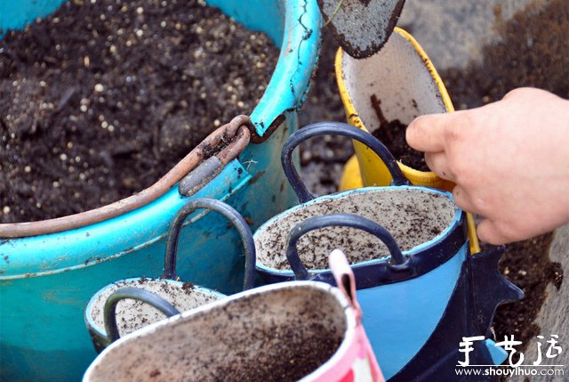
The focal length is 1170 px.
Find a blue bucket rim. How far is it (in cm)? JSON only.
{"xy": [369, 262], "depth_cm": 63.3}
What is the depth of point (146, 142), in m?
0.864
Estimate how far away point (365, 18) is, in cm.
68.9
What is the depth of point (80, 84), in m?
0.895
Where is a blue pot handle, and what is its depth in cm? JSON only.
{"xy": [335, 132], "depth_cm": 67.0}
